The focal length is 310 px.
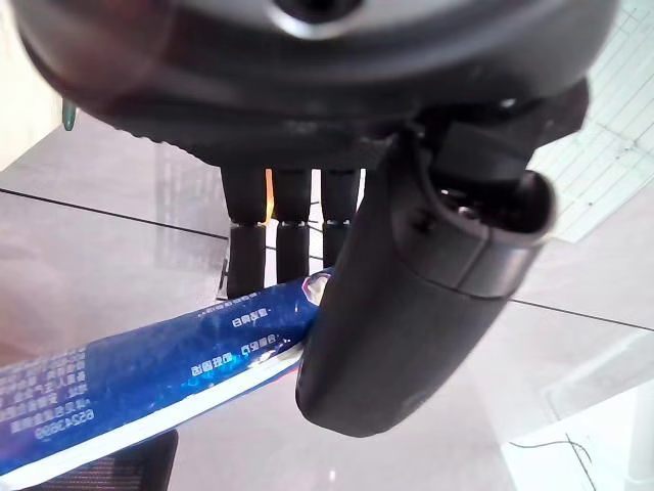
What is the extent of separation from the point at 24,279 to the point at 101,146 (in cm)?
36.7

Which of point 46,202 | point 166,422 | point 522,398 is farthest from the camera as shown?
point 522,398

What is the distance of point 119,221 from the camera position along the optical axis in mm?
511

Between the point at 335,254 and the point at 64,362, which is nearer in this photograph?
the point at 64,362

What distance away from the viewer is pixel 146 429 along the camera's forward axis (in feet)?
0.220

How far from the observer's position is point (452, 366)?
0.064m

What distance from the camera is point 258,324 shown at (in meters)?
0.085

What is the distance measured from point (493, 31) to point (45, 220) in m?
0.656

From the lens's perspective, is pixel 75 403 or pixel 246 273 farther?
pixel 246 273

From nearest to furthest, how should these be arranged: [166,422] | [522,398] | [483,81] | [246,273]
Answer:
[483,81], [166,422], [246,273], [522,398]

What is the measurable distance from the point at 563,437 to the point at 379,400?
1406mm

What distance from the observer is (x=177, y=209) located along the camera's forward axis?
1.659 ft

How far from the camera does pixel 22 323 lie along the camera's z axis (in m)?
0.679

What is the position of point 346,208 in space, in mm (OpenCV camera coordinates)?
(9, -21, 140)

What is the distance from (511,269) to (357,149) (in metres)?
0.060

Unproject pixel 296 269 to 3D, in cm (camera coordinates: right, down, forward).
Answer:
(-1.4, 0.6, 13.8)

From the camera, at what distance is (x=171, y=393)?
0.228ft

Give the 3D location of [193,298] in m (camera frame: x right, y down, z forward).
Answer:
(-0.287, 0.092, 0.662)

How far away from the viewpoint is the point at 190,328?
0.266ft

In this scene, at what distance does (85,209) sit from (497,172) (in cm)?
60.2

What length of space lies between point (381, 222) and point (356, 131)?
0.018m

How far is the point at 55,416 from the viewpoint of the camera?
0.062m

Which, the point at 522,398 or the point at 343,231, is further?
the point at 522,398
